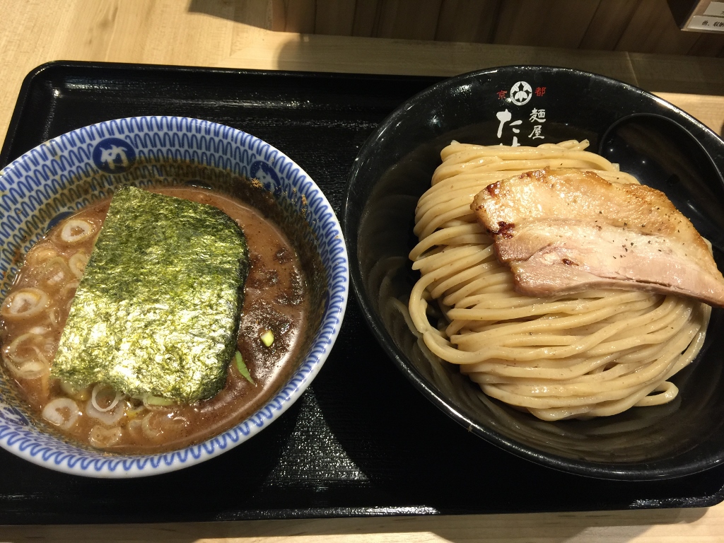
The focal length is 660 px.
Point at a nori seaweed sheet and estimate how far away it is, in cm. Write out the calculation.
Location: (157, 300)
Edge pixels: (121, 391), (196, 203)
Size in the image = √((196 − 121)² + (391 − 203)²) = 202 px
True size ≈ 9.3 cm
Depth = focal length × true size ÷ size in the image = 660 × 9.3 ÷ 202 = 30.4 cm
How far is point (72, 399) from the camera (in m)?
0.295
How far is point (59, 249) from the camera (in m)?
0.331
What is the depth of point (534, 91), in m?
0.395
